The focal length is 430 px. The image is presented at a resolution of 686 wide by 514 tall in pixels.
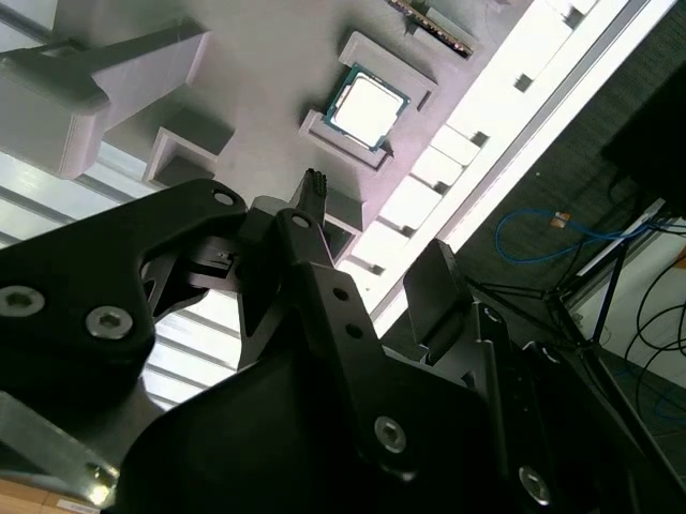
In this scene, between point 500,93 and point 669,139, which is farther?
point 669,139

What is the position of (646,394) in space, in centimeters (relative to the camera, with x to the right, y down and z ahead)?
(112.5, 52.1, 154.7)

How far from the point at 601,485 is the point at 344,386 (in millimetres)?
56

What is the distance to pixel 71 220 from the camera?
30.7 cm

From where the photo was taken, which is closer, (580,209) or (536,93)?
(536,93)

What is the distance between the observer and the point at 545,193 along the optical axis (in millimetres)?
1217

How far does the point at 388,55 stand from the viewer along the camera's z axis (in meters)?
0.229

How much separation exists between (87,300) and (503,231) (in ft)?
4.378

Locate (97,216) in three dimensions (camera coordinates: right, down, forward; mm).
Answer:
(-49, -7, 85)

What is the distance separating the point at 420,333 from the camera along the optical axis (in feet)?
0.453

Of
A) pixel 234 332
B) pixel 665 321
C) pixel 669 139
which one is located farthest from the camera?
pixel 665 321

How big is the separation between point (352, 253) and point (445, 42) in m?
0.158

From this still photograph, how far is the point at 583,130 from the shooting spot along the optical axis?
1112 mm

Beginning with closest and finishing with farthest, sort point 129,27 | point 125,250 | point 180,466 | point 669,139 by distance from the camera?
point 180,466, point 125,250, point 129,27, point 669,139

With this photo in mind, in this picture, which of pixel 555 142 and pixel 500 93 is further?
pixel 555 142

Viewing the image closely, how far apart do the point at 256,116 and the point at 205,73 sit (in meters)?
0.037

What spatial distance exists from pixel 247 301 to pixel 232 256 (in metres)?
0.013

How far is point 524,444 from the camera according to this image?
0.249 ft

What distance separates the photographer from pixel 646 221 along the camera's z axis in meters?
0.956

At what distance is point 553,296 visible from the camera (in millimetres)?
1247

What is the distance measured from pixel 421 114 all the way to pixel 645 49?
108.6 cm

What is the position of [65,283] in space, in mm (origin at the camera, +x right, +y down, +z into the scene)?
(-45, 5, 69)

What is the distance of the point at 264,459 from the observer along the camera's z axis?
61mm
